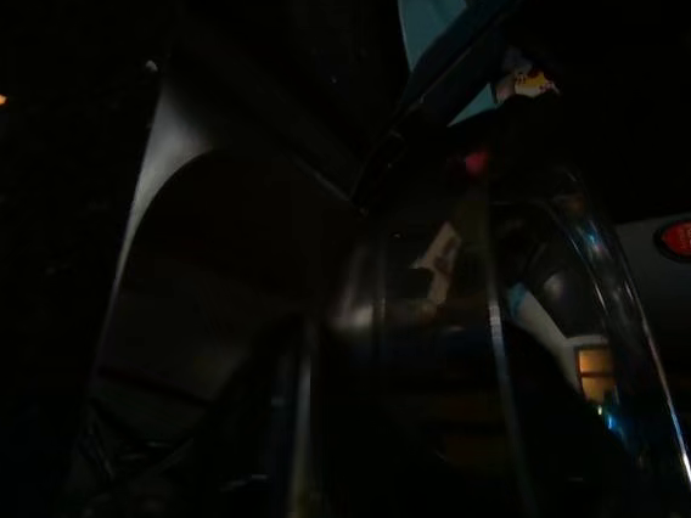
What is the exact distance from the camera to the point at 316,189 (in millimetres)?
292

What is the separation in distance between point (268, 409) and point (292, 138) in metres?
0.20

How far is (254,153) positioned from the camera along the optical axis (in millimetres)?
244

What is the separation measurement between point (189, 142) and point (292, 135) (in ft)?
0.21

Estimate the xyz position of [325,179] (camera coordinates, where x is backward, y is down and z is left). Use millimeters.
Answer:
(-287, -47, 12)

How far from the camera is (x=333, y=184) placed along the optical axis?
0.958ft

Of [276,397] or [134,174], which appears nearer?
[276,397]

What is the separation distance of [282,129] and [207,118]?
0.152ft

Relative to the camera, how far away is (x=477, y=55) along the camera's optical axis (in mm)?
116

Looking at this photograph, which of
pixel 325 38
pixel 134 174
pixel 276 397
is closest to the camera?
pixel 276 397

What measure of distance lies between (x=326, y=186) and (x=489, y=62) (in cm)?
18.1

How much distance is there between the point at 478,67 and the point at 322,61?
14.5 centimetres

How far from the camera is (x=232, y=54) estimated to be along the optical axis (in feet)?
0.69

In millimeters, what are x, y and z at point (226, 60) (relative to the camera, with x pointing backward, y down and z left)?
(-212, -87, 51)

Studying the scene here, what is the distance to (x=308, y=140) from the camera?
0.26 metres

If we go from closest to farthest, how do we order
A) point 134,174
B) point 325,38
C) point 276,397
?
point 276,397, point 134,174, point 325,38

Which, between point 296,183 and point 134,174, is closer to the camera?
point 134,174

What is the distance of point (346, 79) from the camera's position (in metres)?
0.26

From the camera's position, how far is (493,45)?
11.5 cm

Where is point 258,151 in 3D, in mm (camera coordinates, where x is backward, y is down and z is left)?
(-245, -54, 44)

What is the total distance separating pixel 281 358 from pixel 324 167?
0.21 m

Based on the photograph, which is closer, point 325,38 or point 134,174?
point 134,174

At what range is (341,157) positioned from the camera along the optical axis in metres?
0.28
